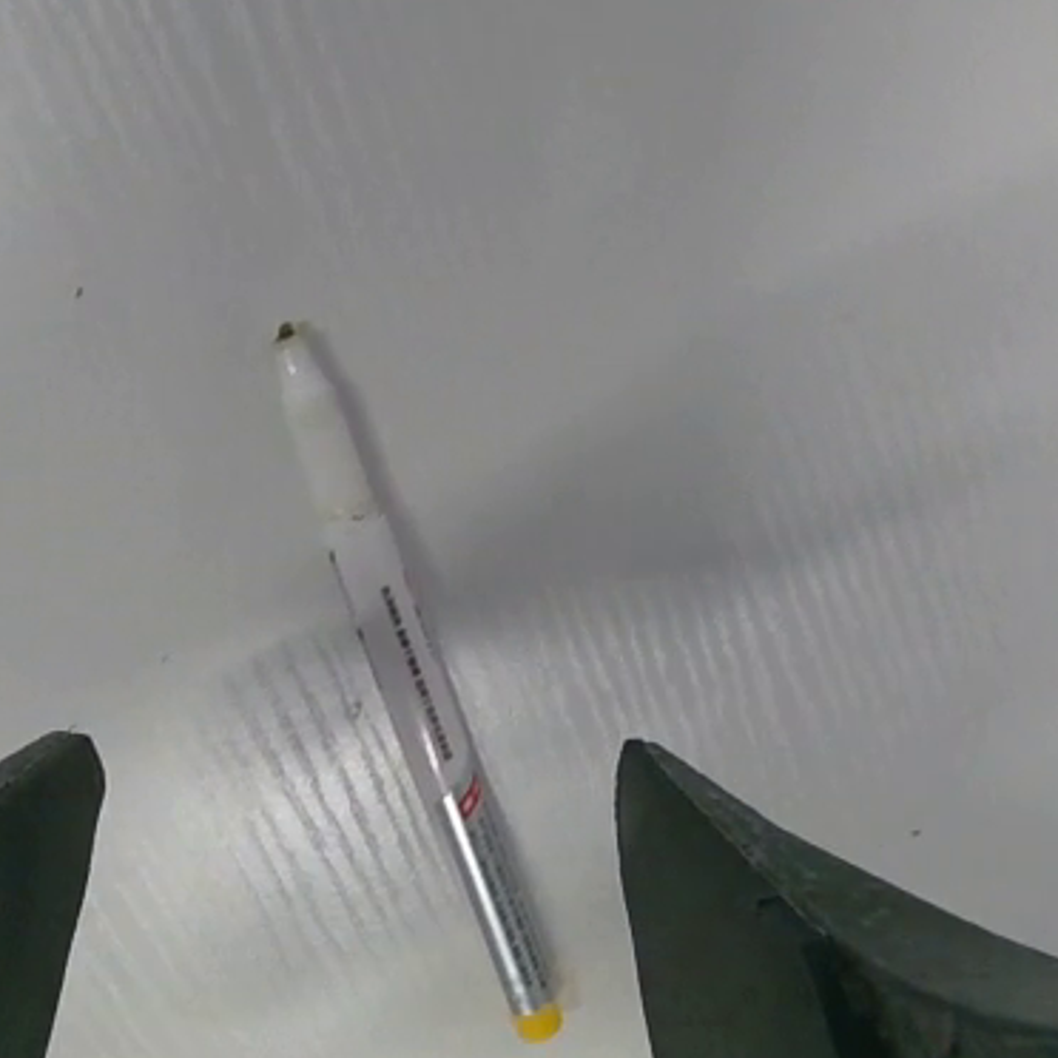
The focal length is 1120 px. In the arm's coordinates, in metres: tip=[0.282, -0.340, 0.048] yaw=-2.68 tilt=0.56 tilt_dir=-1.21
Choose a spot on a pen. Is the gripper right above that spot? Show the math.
Pen: pixel (362, 547)
Spot straight below the gripper: (399, 684)
Error right in the picture ≈ -0.005 m
Error up in the picture ≈ 0.023 m
Picture right, in the arm's axes = (cos(yaw), sin(yaw)) = (cos(-2.68), sin(-2.68)) = (-0.895, -0.445)
Picture up, in the arm's axes = (-sin(yaw), cos(yaw)) = (0.445, -0.895)
Move = error right · picture right + error up · picture up = -0.005 · (-0.895, -0.445) + 0.023 · (0.445, -0.895) = (0.015, -0.018) m
New position = tip + move = (0.282, -0.340) + (0.015, -0.018) = (0.297, -0.358) m
Length of the move = √(0.015² + (-0.018)²) = 0.023 m
Lined up (within 0.02 m)? 0.023 ≥ 0.02, so no
